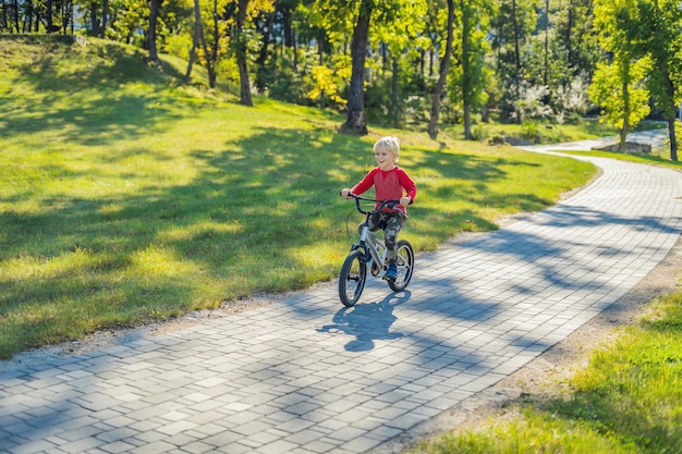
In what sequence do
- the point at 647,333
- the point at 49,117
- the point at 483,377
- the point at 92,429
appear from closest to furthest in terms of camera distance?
the point at 92,429, the point at 483,377, the point at 647,333, the point at 49,117

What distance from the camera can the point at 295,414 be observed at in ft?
16.0

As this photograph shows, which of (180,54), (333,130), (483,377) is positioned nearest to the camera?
(483,377)

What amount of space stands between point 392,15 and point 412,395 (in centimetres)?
2433

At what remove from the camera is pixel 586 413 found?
4.79 m

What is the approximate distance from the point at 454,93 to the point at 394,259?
4188cm

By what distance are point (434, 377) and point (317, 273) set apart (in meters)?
3.62

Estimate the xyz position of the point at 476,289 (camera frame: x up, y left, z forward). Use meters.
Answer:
(-0.75, -1.63, 8.73)

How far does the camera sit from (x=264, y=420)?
4762 millimetres

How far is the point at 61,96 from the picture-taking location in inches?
1102

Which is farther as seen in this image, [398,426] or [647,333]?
[647,333]

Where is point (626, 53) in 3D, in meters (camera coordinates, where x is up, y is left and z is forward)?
(9.55, -15.76, 39.97)

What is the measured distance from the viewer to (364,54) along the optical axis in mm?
28672

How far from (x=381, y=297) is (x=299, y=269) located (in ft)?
4.64

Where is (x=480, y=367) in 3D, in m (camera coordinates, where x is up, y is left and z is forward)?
(-1.14, -1.14, 5.89)

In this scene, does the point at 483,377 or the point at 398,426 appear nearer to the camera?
the point at 398,426

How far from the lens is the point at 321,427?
4656 mm

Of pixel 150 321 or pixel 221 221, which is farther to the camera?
pixel 221 221

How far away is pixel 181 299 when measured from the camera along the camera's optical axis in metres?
7.71

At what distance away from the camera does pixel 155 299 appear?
7.68 m

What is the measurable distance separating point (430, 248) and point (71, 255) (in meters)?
5.15

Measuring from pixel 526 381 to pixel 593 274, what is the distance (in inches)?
172

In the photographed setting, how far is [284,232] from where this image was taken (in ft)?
37.5
